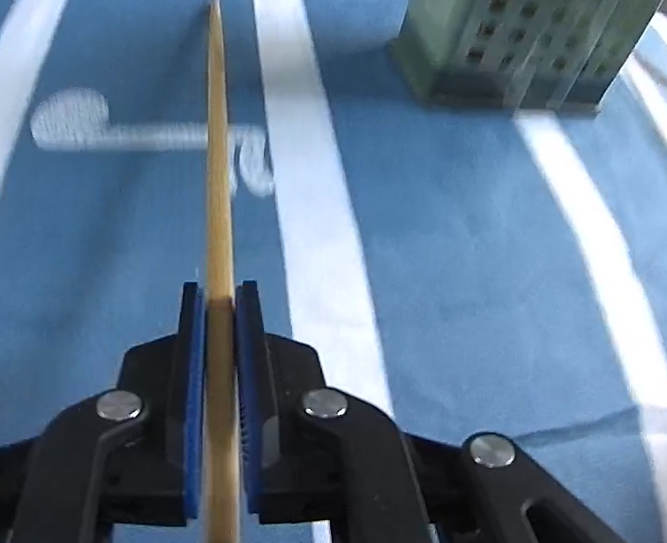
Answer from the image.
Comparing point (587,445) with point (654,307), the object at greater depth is point (654,307).
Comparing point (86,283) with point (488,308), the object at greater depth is point (488,308).
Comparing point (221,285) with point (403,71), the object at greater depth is point (403,71).
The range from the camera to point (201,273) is 176 mm.
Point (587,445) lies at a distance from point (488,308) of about 66 mm.
